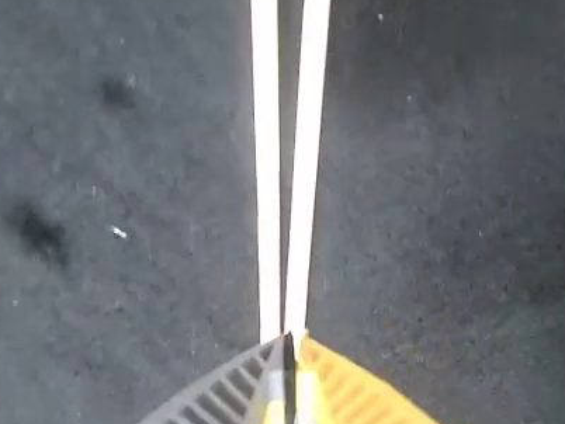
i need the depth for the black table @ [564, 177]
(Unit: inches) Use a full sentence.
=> The camera is separated from the black table @ [564, 177] by 6.5 in.
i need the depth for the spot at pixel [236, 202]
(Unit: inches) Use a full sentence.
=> The camera is separated from the spot at pixel [236, 202] by 6.6 in.
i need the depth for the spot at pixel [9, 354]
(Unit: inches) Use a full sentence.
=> The camera is separated from the spot at pixel [9, 354] by 7.5 in.
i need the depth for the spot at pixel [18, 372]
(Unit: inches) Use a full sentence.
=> The camera is separated from the spot at pixel [18, 372] by 7.7 in.
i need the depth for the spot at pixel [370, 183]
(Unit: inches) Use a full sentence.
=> The camera is separated from the spot at pixel [370, 183] by 6.5 in.
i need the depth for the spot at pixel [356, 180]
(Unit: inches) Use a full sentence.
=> The camera is separated from the spot at pixel [356, 180] by 6.5 in.
